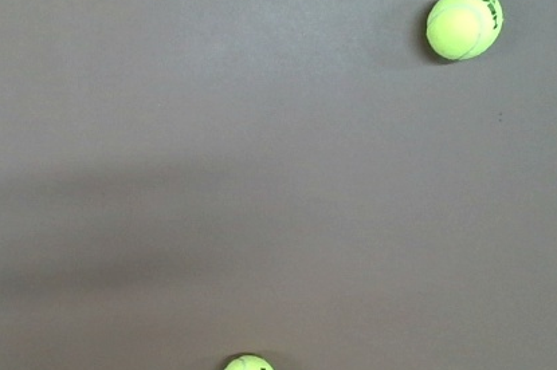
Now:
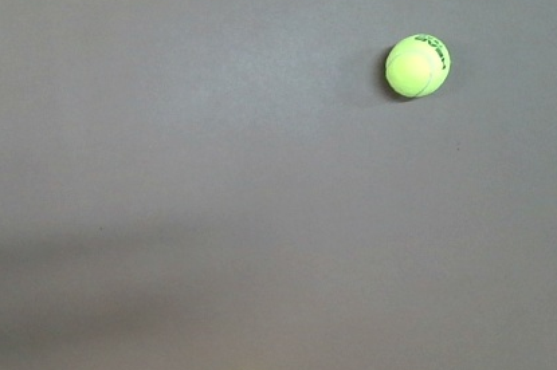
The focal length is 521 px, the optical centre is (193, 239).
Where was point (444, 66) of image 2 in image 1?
[496, 25]
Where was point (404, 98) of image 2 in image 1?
[445, 60]
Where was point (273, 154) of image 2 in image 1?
[293, 119]
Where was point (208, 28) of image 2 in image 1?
out of view
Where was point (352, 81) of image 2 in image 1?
[387, 38]
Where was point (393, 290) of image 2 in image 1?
[415, 271]
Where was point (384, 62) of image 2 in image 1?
[426, 18]
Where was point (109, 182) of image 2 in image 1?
[112, 144]
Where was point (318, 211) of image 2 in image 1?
[340, 183]
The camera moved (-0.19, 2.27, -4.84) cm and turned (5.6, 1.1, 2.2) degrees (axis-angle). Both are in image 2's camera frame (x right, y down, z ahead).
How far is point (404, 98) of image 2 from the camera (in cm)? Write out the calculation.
In image 1: (445, 60)
Lens distortion: small
With the camera's turn undone = (445, 60) rotated by (-5.6, -1.1, -2.2) degrees = (420, 108)
Parallax in x = 420 - 404 = 16 px
Pixels from centre = 420 - 193 = 227 px
Depth = (focal length × move right - pixels from centre × move ahead) / parallax = (521 × (-0.19) - 227 × (-4.84)) / 16 = (-98.99 - (-1098.68)) / 16 = 999.69 / 16 = 62.5 cm
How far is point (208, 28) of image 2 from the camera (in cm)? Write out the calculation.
In image 1: out of view, so can't triangulate
Depth ≈ 60.2 cm
